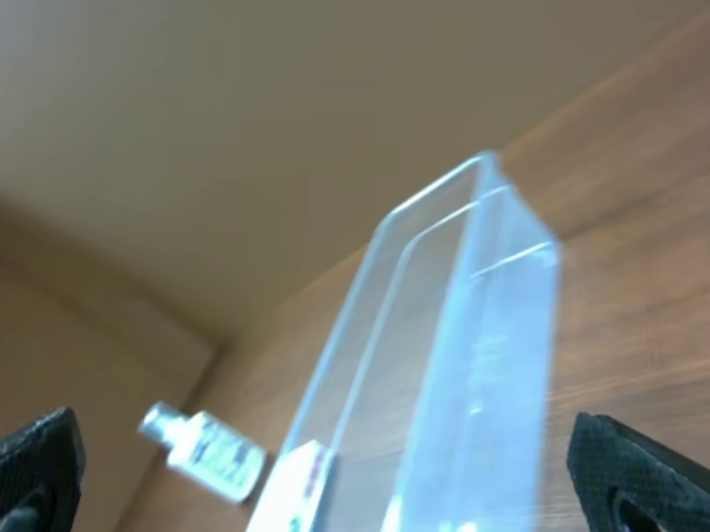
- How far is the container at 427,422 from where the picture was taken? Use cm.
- 23.4 centimetres
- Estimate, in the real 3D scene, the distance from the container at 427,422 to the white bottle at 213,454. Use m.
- 0.378 metres
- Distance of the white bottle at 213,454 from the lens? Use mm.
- 539 millimetres
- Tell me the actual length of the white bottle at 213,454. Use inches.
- 5.4 inches
